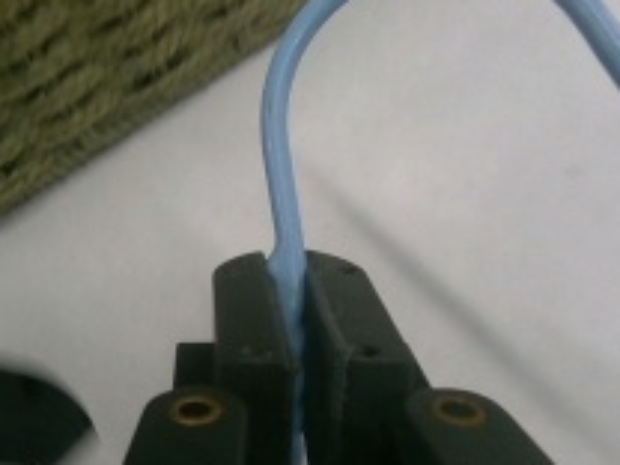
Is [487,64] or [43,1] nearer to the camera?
[43,1]

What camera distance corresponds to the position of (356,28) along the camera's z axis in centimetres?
20.1

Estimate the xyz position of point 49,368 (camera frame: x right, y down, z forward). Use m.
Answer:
(-0.068, 0.035, 0.160)

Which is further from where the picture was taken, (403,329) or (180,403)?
(403,329)

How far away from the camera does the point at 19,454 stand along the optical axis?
10.0 cm

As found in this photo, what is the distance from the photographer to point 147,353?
15.8 cm

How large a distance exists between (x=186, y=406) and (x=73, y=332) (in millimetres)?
106

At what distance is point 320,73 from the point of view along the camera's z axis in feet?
0.638

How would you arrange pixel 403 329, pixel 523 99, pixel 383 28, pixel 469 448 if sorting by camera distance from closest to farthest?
pixel 469 448 → pixel 403 329 → pixel 523 99 → pixel 383 28

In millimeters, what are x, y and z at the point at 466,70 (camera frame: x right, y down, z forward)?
(41, -44, 186)

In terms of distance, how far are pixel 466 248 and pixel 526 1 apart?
8.0 cm

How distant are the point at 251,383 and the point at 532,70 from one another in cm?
13.8

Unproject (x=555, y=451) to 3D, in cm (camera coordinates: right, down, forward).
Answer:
(4.9, 4.4, 13.4)

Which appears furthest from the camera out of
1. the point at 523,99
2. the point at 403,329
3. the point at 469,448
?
the point at 523,99

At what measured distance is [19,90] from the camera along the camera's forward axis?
0.537ft

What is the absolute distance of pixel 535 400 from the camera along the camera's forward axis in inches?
5.50

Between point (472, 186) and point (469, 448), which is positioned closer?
point (469, 448)

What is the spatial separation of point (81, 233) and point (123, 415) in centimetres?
5.7

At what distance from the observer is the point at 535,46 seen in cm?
18.6

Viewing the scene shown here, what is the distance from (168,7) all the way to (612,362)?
13.7cm

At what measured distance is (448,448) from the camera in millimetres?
66

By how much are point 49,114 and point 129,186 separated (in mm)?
30

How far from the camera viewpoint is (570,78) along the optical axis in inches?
7.03
